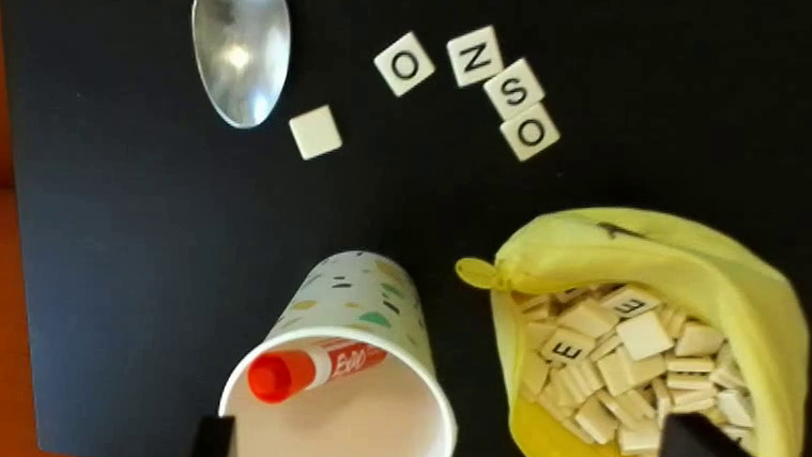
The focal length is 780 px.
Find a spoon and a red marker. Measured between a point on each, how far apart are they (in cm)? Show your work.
Spoon: pixel (243, 46), depth ≈ 32.0 cm
Red marker: pixel (312, 371), depth ≈ 29.1 cm
Difference in the image plane ≈ 13.5 cm
Depth difference = 32.0 - 29.1 = 2.9 cm
Total distance = √(difference in the image plane² + depth difference²) = √(13.5² + 2.9²) = 13.8 cm
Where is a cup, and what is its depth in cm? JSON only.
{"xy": [376, 295], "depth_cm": 31.5}
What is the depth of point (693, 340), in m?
0.341
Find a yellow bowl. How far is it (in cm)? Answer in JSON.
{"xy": [776, 351], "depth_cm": 30.9}
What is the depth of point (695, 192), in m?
0.334
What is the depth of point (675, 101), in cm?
31.8
